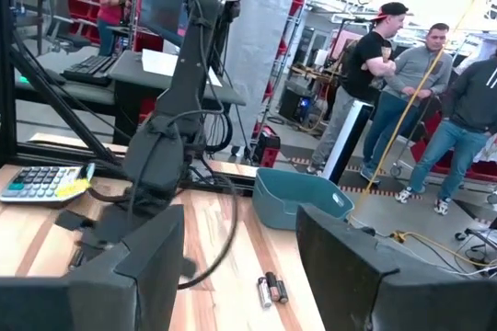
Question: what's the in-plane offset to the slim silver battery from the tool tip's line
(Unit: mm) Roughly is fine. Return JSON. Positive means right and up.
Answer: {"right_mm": 69, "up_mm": -280}

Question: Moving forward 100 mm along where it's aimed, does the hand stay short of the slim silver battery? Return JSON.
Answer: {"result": true}

